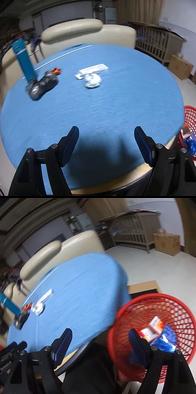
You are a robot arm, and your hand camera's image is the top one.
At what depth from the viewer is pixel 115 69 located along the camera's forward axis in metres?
0.39

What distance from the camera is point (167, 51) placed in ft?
4.12

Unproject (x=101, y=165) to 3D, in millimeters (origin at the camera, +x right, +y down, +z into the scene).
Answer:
(4, 130, 146)

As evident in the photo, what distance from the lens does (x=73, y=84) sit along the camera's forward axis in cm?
33.3

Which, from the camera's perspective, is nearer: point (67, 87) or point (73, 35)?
point (67, 87)

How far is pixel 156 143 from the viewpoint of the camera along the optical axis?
16.1cm

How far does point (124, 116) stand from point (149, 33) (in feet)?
7.31

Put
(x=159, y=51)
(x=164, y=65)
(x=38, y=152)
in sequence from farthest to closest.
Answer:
(x=164, y=65) > (x=159, y=51) > (x=38, y=152)

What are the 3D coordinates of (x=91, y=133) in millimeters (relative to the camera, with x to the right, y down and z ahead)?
(-15, 79, 199)

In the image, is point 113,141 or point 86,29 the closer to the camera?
point 113,141

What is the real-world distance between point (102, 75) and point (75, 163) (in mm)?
310

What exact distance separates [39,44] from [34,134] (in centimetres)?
75.0

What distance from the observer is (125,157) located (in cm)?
15.3

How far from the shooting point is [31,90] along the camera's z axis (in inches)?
10.86

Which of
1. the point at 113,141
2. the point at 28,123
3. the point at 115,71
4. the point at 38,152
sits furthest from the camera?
the point at 115,71

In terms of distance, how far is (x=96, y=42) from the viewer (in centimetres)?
71.7

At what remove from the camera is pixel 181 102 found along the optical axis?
231mm

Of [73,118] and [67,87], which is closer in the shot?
[73,118]

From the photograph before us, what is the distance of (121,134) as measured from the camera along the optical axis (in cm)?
18.9

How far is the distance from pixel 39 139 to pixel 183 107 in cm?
45.3

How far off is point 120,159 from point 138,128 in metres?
0.10

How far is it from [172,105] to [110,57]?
0.40 meters

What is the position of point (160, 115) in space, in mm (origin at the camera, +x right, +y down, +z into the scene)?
(172, 45, 210)
